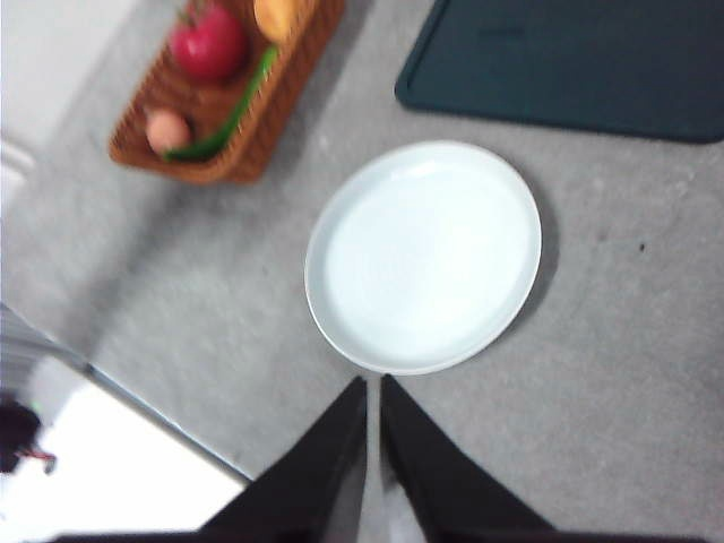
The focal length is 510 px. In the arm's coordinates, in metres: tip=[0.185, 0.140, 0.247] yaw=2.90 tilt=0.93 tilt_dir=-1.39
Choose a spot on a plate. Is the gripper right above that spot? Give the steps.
Plate: at (423, 253)
Where the gripper would land: (552, 469)
Offset right in the picture ~ -0.072 m
Offset up in the picture ~ 0.154 m
Picture right, in the arm's axes = (cos(yaw), sin(yaw)) = (cos(2.90), sin(2.90)) = (-0.971, 0.239)
Picture up, in the arm's axes = (-sin(yaw), cos(yaw)) = (-0.239, -0.971)
Move = offset right * picture right + offset up * picture up = -0.072 * (-0.971, 0.239) + 0.154 * (-0.239, -0.971) = (0.033, -0.167) m
New position = tip + move = (0.185, 0.140) + (0.033, -0.167) = (0.218, -0.027) m
Length of the move = sqrt(0.033**2 + (-0.167)**2) = 0.170 m
Lined up (within 0.02 m)? 0.170 >= 0.02, so no
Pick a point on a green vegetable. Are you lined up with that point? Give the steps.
Green vegetable: at (209, 146)
Where the gripper would land: (552, 469)
Offset right in the picture ~ -0.263 m
Offset up in the picture ~ 0.287 m
Picture right, in the arm's axes = (cos(yaw), sin(yaw)) = (cos(2.90), sin(2.90)) = (-0.971, 0.239)
Picture up, in the arm's axes = (-sin(yaw), cos(yaw)) = (-0.239, -0.971)
Move = offset right * picture right + offset up * picture up = -0.263 * (-0.971, 0.239) + 0.287 * (-0.239, -0.971) = (0.187, -0.342) m
New position = tip + move = (0.185, 0.140) + (0.187, -0.342) = (0.372, -0.202) m
Length of the move = sqrt(0.187**2 + (-0.342)**2) = 0.390 m
Lined up (within 0.02 m)? 0.390 >= 0.02, so no
